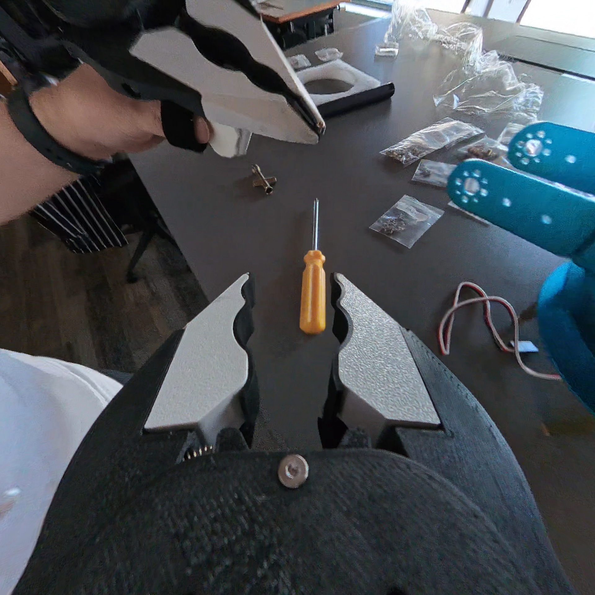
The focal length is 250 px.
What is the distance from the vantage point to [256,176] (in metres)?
0.283

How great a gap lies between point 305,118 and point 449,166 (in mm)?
206

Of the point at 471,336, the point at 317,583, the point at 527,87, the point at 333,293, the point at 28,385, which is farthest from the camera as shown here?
the point at 527,87

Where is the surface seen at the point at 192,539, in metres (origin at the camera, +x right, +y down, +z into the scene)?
(-0.018, 0.040, 0.042)

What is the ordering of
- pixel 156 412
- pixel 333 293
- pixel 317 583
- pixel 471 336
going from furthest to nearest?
1. pixel 471 336
2. pixel 333 293
3. pixel 156 412
4. pixel 317 583

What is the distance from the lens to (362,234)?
22.8 cm

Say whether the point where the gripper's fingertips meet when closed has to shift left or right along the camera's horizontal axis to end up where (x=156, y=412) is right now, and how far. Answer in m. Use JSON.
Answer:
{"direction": "left", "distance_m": 0.035}

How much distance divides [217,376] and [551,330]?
0.488ft

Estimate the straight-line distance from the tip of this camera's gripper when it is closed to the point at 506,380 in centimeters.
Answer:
14.7

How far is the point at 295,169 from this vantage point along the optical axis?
28.7 cm

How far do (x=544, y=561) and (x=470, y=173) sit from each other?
143 mm

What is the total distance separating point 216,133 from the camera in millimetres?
164

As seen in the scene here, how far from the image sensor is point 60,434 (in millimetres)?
196

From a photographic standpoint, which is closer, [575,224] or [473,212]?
[575,224]

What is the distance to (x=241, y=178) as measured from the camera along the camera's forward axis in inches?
11.25

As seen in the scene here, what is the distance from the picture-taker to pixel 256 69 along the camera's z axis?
0.451 feet

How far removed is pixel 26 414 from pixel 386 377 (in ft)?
0.826

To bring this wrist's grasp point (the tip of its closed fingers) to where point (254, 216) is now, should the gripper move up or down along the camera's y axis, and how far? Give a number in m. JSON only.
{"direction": "up", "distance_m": 0.068}

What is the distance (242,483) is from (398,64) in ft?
1.953

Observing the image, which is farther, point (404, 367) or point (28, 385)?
point (28, 385)

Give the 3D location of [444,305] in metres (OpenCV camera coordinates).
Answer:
(0.109, 0.006, 0.185)

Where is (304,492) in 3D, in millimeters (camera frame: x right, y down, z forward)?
(1, 37, 47)

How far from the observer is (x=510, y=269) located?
7.76 inches

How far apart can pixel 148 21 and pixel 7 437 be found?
262 millimetres

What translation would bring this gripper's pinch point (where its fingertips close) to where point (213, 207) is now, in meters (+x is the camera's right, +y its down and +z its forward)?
(-0.087, -0.082, 0.109)

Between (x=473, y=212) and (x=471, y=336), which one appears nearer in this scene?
(x=473, y=212)

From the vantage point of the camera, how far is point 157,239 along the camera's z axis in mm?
1800
